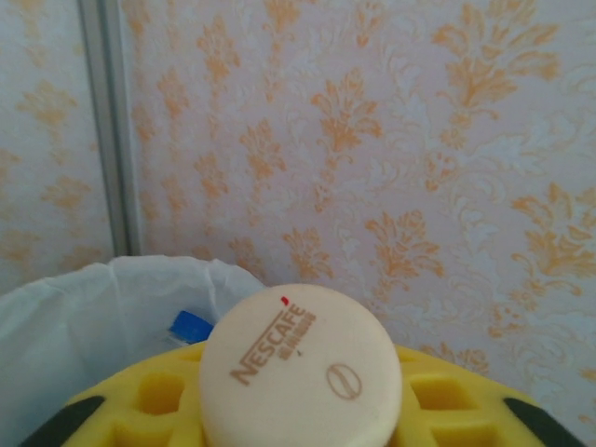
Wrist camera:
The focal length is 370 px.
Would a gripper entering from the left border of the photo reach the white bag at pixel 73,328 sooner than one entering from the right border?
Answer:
Yes
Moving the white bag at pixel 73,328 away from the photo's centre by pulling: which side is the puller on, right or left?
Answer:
Left
